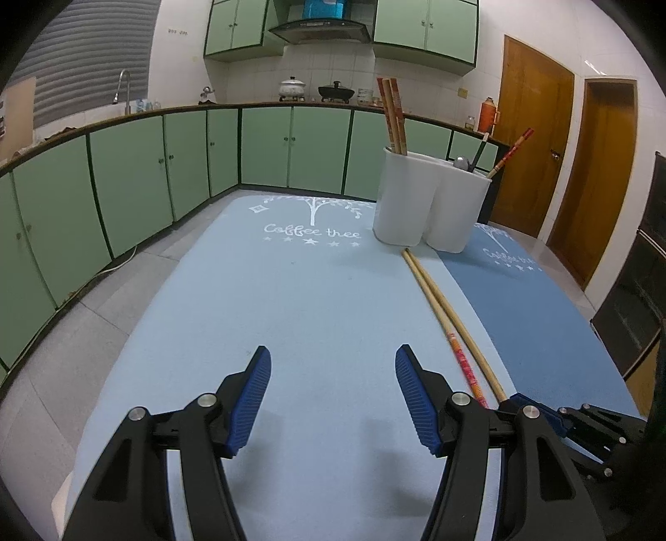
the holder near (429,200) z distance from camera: 11.8 inches
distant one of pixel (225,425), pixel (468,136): Pixel (468,136)
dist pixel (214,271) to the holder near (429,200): 10.7 inches
